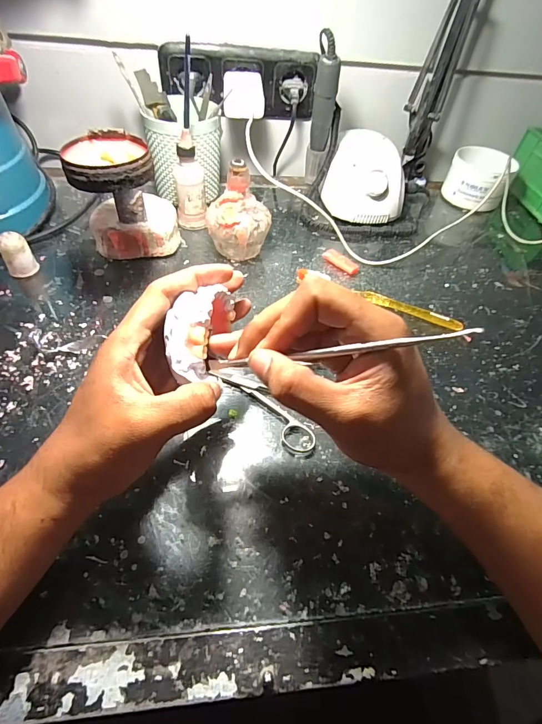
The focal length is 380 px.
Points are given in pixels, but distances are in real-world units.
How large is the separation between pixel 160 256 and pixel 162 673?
394mm

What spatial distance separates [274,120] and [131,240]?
1.031ft

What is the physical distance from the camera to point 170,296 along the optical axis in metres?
0.231

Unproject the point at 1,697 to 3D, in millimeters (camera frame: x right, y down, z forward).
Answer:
(-148, 184, 206)

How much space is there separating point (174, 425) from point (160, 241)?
0.310 m

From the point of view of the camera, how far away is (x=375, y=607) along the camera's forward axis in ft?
0.815

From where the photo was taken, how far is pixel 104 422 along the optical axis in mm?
198

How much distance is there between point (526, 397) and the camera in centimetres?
36.6

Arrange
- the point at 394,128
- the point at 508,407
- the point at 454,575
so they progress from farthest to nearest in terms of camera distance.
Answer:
the point at 394,128 > the point at 508,407 > the point at 454,575

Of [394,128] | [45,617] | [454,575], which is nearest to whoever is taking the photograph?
[45,617]

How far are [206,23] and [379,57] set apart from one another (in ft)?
0.773

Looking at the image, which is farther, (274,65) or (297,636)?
(274,65)

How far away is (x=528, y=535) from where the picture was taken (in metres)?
0.197

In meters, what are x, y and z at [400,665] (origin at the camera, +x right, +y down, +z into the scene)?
(0.079, 0.185, 0.229)

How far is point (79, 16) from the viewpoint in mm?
458

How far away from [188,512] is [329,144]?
0.493m

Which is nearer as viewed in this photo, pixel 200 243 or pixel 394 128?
pixel 200 243

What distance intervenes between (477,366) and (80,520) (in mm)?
377

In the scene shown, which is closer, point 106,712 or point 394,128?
point 106,712

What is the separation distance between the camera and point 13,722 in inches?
7.97

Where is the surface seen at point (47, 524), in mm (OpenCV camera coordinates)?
(-119, 87, 200)

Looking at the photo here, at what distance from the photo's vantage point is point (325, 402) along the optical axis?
0.182 meters

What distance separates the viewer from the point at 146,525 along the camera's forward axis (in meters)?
0.265
